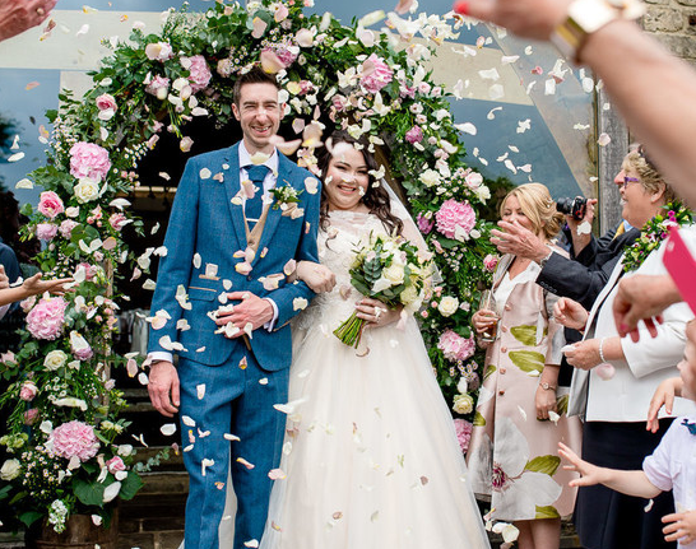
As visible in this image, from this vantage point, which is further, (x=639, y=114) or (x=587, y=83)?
(x=587, y=83)

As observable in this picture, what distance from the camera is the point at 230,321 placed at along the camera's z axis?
3601 millimetres

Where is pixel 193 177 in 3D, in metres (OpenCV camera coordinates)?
(-0.67, -0.42, 3.78)

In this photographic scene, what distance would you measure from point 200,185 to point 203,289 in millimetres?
464

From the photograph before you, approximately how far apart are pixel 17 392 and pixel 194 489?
1.32m

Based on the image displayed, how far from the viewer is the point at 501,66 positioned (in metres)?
5.54

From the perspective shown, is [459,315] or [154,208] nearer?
[459,315]

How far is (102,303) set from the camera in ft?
14.3

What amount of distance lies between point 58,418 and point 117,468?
1.27ft

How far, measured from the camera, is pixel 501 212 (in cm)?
452

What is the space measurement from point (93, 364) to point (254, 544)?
4.56 ft

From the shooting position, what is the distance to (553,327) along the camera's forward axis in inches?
165

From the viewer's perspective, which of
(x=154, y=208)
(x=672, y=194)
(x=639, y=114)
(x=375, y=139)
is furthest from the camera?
(x=154, y=208)

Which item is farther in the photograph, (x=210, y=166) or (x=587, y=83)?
(x=587, y=83)

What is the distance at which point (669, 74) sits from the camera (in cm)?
93

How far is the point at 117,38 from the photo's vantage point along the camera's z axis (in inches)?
182

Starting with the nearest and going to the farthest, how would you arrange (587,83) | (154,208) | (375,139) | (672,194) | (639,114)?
(639,114) → (672,194) → (375,139) → (587,83) → (154,208)

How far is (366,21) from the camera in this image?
3529 mm

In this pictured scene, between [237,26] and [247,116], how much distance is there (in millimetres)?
791

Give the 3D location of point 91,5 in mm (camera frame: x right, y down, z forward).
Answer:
(-1510, -1586, 5160)

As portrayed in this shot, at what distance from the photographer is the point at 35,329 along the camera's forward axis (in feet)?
14.1

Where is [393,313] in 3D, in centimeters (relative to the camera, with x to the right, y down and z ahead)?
(21, 19, 399)

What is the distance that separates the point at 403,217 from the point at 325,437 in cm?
121
